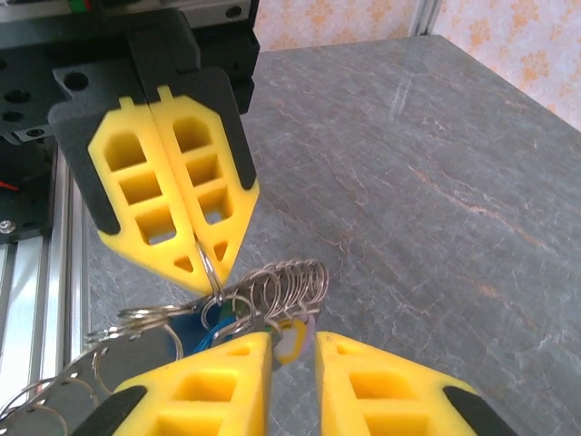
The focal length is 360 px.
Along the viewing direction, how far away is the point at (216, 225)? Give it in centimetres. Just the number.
11.7
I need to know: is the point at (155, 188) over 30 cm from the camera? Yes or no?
no
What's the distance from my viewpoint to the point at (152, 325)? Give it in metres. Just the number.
0.109
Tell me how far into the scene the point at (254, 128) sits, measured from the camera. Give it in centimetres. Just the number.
49.7
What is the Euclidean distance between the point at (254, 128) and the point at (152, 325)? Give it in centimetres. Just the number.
41.9
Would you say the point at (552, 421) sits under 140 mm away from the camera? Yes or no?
no
